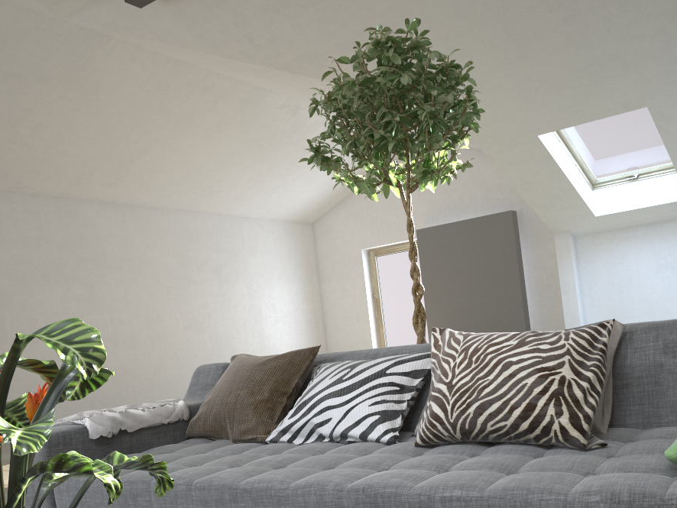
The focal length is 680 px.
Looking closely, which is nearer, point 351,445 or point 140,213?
point 351,445

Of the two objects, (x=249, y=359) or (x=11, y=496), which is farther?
(x=249, y=359)

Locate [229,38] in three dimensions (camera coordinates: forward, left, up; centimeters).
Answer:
(608, 92, 183)

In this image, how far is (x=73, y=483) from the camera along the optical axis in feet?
7.12

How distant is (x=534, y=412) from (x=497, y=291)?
8311 millimetres

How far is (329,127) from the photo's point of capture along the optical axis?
9.54 ft

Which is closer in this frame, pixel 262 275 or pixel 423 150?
pixel 423 150

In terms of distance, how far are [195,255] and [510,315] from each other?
4.61 m

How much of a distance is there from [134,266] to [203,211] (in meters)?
1.53

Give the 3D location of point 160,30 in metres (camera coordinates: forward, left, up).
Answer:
(6.11, 1.51, 1.89)

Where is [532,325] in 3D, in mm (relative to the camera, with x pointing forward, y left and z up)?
(9706, -2834, -1033)

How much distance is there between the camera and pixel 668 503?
1.11 m

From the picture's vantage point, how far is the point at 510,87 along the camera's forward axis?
6131 millimetres

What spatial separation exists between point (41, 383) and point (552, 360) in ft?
24.3

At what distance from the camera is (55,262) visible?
8.27m

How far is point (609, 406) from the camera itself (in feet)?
5.79

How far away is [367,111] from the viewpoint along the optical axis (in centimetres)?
287

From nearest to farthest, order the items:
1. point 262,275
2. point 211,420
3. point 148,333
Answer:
point 211,420
point 148,333
point 262,275

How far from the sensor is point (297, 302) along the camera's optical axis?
11.6 m

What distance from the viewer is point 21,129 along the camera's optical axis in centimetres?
718

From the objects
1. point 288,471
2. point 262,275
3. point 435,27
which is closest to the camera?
point 288,471

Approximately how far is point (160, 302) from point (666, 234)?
6.54 meters

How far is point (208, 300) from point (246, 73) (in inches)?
155
